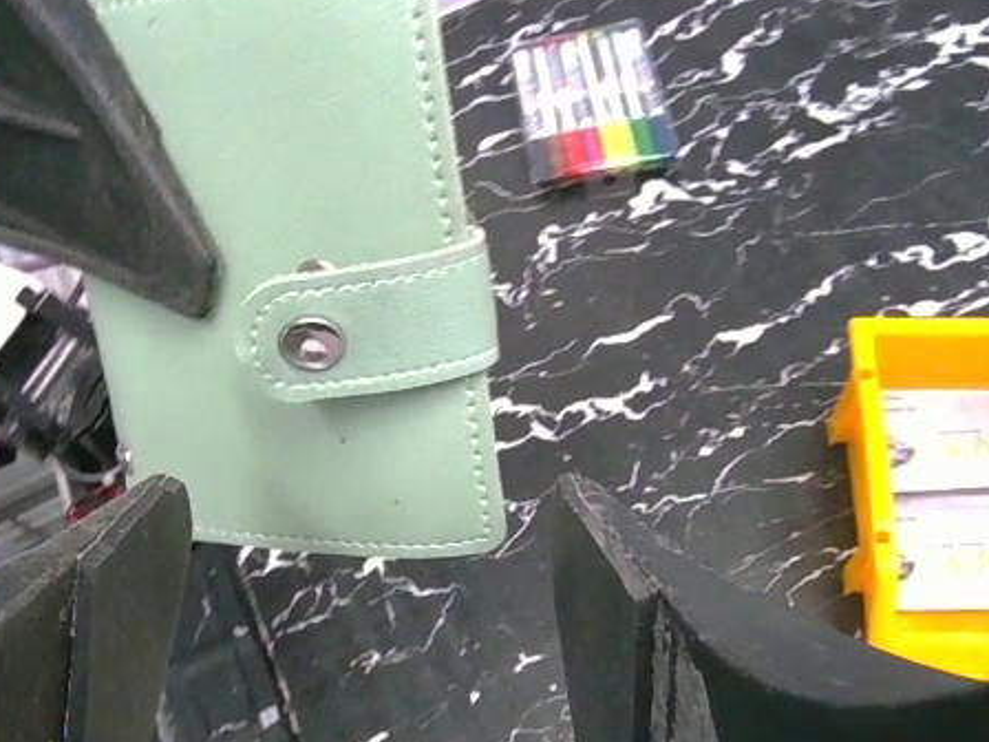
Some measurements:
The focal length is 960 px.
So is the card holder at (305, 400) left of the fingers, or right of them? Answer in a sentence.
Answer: Relative to the gripper, the card holder at (305, 400) is on the left.
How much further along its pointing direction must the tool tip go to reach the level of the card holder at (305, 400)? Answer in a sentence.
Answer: The fingertips would draw level with the card holder at (305, 400) after a forward move of 25 millimeters.
